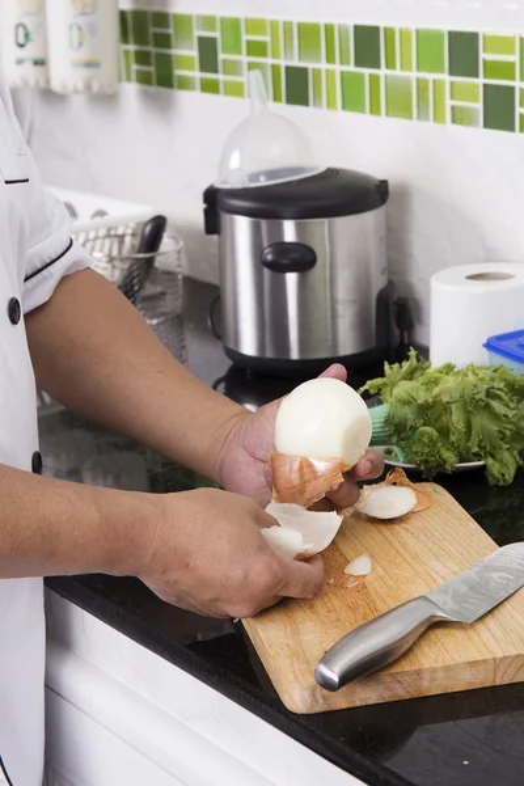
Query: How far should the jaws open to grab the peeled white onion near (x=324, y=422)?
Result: About 0.08 metres
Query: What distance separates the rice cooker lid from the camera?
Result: About 2.36 metres
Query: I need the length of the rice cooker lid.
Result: About 0.23 metres
